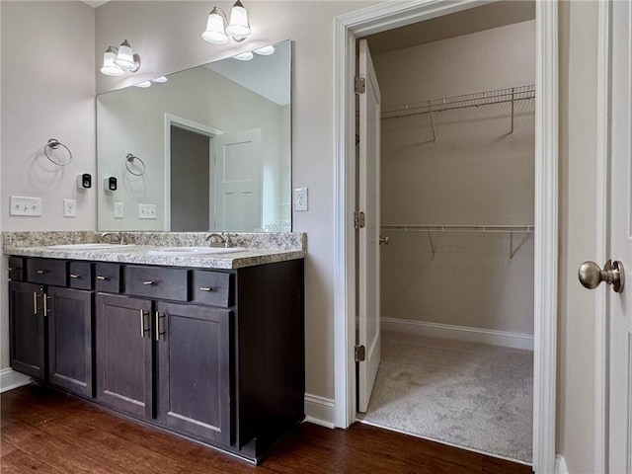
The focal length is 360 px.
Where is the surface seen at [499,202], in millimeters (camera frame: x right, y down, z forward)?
(1512, -281, 2982)

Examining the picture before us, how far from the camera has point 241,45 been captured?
2.07m

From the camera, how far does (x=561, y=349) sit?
1.38 m

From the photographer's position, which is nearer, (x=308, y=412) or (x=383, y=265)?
(x=308, y=412)

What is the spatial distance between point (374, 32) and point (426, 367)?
2133mm

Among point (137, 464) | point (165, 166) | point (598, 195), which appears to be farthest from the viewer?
point (165, 166)

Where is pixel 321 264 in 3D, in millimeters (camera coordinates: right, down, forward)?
(27, 137, 1821)

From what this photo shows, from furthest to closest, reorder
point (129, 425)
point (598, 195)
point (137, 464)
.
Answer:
point (129, 425), point (137, 464), point (598, 195)

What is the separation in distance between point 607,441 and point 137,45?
10.1ft

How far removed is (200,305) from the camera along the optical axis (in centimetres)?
149

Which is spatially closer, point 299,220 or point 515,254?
point 299,220

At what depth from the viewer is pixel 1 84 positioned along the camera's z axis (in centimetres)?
220

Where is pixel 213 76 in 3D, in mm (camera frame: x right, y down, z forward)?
(-630, -989, 2227)

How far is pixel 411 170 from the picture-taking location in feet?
11.0

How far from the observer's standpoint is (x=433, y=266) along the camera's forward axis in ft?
10.7

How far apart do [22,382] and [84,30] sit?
2.48 m

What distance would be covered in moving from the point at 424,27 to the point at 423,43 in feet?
1.09

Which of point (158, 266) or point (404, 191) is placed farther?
point (404, 191)

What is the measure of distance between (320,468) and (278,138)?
1.58 metres

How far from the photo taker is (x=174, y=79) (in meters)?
2.37

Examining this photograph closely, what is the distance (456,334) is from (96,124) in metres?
3.39

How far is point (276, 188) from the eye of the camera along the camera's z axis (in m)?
1.99

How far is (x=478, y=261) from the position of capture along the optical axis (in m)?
3.09
